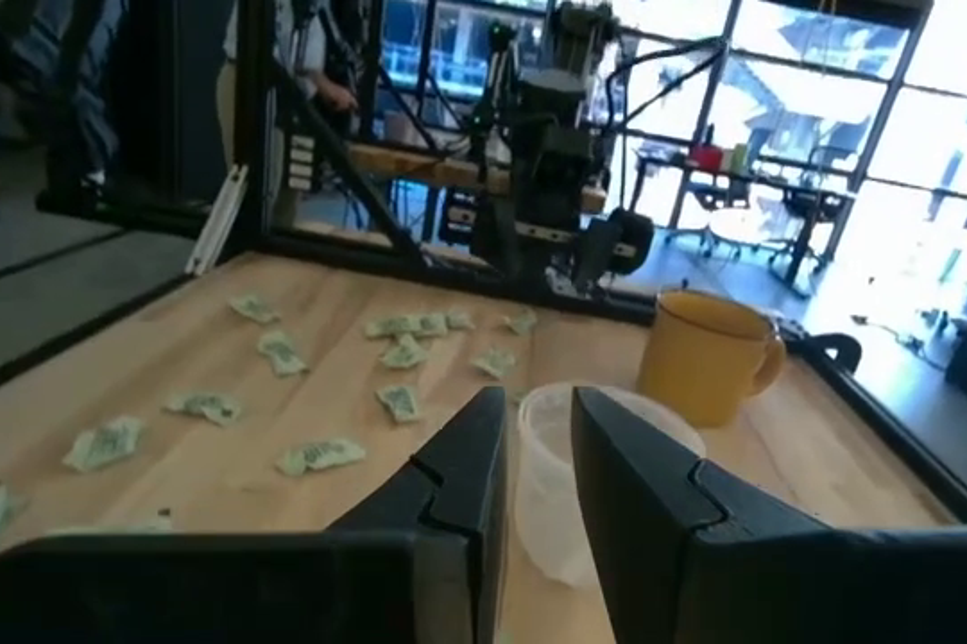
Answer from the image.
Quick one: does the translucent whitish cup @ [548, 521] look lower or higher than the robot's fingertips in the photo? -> lower
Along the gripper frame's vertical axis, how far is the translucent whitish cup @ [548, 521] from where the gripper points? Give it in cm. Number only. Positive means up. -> -15.7
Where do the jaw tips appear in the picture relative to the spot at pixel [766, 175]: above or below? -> below
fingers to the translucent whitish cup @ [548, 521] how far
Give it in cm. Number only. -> 22.5
